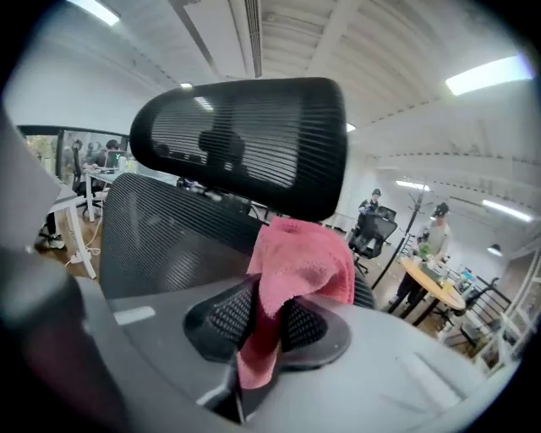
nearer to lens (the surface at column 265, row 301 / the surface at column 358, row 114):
The surface at column 265, row 301
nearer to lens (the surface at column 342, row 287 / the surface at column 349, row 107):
The surface at column 342, row 287
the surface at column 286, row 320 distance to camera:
83 mm
